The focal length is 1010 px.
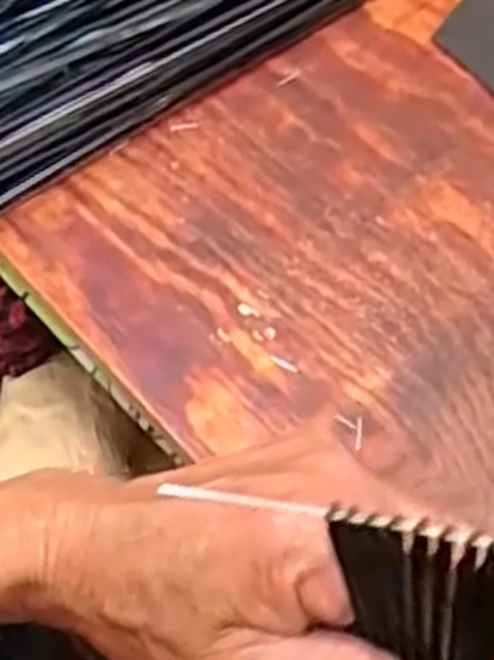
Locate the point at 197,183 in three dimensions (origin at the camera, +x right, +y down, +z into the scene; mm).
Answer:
(-21, -61, 421)

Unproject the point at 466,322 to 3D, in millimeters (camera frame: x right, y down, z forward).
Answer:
(78, -2, 370)

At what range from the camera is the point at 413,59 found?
1.490ft

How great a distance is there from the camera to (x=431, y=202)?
1.328ft

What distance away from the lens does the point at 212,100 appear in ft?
1.48

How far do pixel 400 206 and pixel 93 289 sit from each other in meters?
0.12

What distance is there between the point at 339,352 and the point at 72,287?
0.11 metres

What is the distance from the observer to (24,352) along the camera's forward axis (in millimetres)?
649

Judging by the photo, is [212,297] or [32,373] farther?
[32,373]

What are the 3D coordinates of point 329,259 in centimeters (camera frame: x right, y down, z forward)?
(3.1, -2.7, 39.3)

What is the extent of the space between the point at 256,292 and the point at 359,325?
0.134 ft

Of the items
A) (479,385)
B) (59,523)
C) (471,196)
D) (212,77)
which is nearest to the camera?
(59,523)

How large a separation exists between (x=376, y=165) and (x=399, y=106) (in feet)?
0.11

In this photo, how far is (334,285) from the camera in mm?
385

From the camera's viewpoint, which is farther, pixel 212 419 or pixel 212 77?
pixel 212 77

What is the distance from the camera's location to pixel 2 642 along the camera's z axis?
12.47 inches

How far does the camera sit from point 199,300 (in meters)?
0.39

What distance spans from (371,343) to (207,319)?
62 millimetres

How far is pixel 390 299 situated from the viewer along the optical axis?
379 millimetres

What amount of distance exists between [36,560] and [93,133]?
0.21m

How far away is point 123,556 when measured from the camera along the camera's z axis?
27.4cm

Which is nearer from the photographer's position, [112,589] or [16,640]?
[112,589]

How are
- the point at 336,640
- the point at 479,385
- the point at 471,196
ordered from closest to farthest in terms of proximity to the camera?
1. the point at 336,640
2. the point at 479,385
3. the point at 471,196
